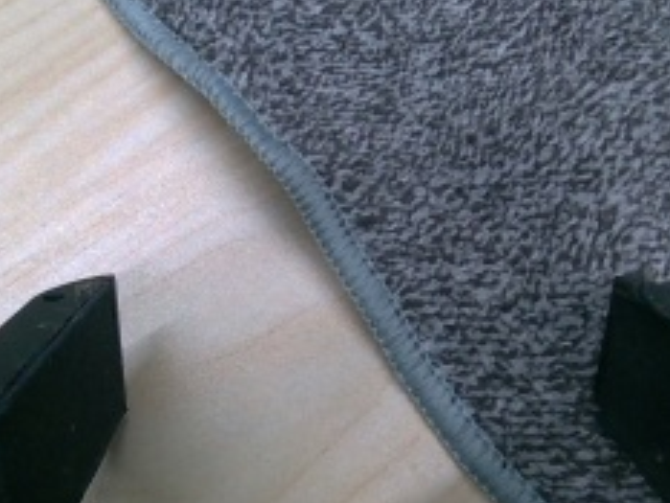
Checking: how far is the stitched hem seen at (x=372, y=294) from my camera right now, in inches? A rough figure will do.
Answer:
4 inches
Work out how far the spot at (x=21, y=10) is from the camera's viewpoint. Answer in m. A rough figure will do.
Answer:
0.13 metres
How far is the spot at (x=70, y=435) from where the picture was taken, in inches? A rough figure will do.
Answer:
3 inches
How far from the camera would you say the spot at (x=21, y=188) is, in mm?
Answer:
114 millimetres
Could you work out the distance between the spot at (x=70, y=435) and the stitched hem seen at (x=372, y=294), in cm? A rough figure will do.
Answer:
5 centimetres
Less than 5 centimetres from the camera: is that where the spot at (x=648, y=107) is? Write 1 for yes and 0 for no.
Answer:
0
